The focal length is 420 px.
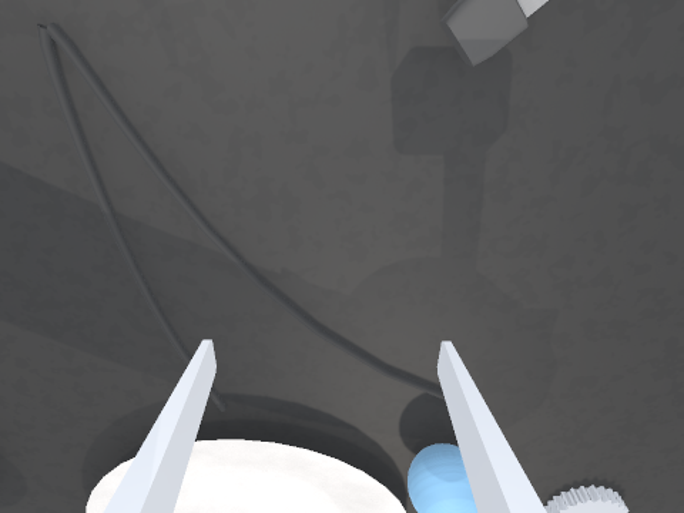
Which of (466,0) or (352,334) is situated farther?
(352,334)

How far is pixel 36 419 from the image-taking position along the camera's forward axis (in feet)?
0.779

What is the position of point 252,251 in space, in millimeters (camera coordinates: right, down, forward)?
(-39, -2, 183)

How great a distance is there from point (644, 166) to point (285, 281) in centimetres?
15.2

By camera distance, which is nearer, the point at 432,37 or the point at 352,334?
the point at 432,37

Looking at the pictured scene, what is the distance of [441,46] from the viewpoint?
144 millimetres

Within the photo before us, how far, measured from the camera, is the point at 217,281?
0.191 m

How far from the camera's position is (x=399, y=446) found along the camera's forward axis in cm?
25.2

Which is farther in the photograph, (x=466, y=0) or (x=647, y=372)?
(x=647, y=372)

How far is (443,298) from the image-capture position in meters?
0.197

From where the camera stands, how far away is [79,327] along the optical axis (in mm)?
203

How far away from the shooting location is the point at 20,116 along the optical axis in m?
0.153

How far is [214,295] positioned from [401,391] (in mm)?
112

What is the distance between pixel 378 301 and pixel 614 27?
0.134 meters

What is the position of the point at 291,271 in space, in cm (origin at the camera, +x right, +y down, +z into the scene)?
(-2.3, 0.7, 18.9)

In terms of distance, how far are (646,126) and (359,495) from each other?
0.784ft

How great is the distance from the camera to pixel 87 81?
0.471 ft
